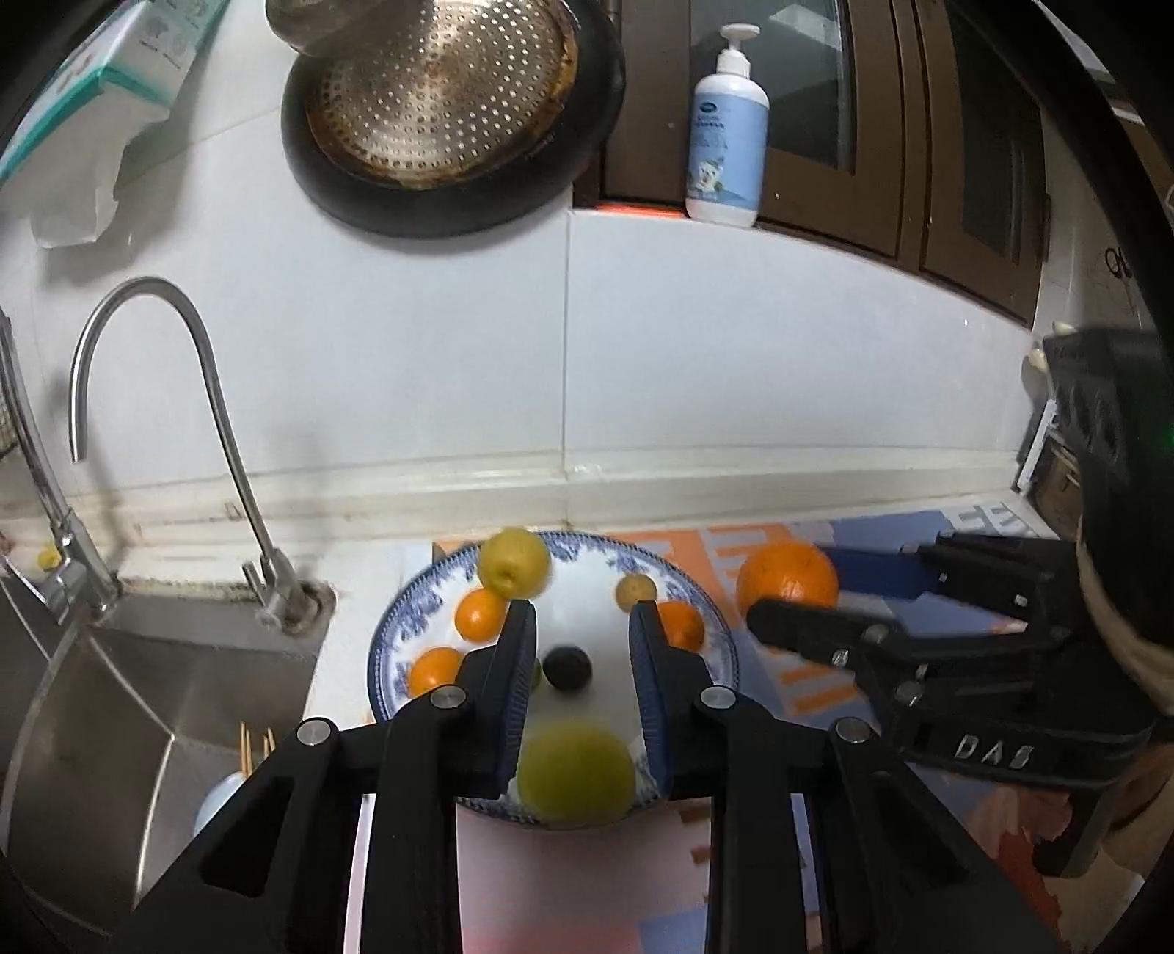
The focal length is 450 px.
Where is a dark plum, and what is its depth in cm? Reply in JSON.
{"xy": [571, 668], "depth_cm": 22.9}
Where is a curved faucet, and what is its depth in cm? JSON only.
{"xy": [221, 412], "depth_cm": 19.5}
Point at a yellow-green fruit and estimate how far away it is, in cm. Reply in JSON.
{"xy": [514, 562], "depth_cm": 27.3}
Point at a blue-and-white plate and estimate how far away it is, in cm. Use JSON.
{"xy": [412, 610], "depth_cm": 27.0}
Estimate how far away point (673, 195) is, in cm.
30.9
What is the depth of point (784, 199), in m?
0.318
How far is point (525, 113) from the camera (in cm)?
18.2
